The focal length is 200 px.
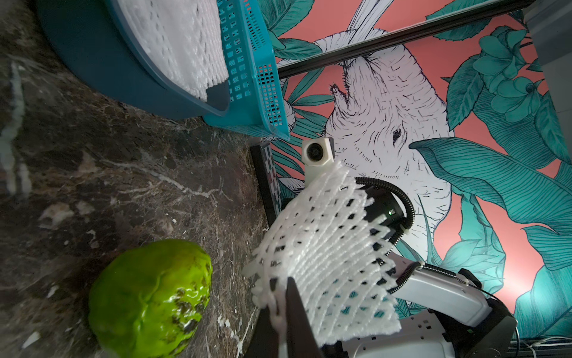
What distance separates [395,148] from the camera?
71.6 cm

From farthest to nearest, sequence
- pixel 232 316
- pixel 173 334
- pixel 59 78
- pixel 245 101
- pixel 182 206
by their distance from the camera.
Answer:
1. pixel 232 316
2. pixel 245 101
3. pixel 182 206
4. pixel 59 78
5. pixel 173 334

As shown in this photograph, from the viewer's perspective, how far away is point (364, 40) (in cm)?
72.4

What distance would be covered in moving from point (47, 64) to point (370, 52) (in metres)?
0.863

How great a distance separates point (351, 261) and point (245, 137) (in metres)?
0.439

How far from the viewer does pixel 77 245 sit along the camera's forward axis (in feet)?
0.416

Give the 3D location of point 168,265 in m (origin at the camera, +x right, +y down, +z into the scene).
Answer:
(-0.069, 0.052, 0.123)

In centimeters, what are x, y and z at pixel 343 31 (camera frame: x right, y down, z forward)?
(20.5, -43.8, 66.0)

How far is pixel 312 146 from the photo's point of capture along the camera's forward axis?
0.257 metres

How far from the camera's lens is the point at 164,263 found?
4.86 inches

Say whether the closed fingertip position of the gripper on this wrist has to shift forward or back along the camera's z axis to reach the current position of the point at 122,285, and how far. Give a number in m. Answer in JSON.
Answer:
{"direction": "forward", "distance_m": 0.017}

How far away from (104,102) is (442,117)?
0.888 meters

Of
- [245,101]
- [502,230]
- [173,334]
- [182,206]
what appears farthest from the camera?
[502,230]

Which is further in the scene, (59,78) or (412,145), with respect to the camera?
(412,145)

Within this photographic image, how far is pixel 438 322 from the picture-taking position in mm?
380

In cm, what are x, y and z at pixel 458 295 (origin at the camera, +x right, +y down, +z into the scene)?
(28.0, 17.9, 31.5)

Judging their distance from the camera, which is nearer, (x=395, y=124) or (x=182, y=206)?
(x=182, y=206)

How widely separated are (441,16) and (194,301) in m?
0.998

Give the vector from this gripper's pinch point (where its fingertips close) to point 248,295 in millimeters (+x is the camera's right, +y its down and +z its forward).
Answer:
(-58, 156, 267)

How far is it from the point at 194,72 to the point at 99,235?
0.465ft

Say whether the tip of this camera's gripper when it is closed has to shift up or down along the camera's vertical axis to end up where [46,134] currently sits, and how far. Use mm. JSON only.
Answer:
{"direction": "up", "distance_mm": 73}

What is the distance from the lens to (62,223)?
0.122 metres

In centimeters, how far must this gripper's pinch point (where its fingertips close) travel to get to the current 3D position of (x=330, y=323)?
4.4

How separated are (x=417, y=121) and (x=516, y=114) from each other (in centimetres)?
28.8

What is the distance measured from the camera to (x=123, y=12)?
0.368ft

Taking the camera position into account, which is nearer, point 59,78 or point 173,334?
point 173,334

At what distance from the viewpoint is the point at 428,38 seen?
715 mm
